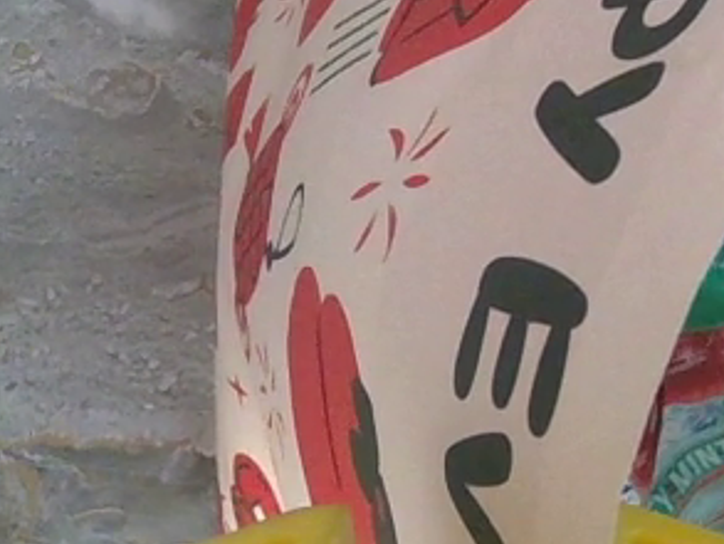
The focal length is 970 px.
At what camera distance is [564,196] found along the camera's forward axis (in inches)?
3.35

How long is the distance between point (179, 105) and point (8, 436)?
0.11 m

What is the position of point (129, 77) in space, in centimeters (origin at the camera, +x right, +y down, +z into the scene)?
(-7.2, -6.0, 30.4)

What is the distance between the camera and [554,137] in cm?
9.0

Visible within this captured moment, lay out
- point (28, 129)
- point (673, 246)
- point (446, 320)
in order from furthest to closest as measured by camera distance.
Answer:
point (28, 129) > point (446, 320) > point (673, 246)

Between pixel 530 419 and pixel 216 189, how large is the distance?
0.807 feet

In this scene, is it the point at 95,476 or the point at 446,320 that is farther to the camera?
the point at 95,476

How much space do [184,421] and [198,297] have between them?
0.130 ft

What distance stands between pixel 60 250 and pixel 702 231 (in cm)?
25.8

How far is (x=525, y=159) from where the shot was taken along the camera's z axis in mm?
94

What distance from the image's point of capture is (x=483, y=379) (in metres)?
0.09

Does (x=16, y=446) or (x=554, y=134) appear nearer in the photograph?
(x=554, y=134)

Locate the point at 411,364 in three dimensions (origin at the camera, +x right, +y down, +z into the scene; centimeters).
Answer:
(0.5, 1.0, 10.5)

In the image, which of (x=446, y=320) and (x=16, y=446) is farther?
(x=16, y=446)

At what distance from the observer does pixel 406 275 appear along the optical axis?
11.1 centimetres

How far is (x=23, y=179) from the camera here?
295 mm

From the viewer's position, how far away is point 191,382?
0.32m

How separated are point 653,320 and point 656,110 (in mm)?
18

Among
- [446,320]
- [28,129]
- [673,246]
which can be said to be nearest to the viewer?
[673,246]

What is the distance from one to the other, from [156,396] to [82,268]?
0.05m

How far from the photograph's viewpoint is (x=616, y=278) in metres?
0.08

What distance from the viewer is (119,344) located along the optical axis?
0.31 meters

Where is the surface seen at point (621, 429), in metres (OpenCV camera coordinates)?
(0.020, 0.012, 0.073)
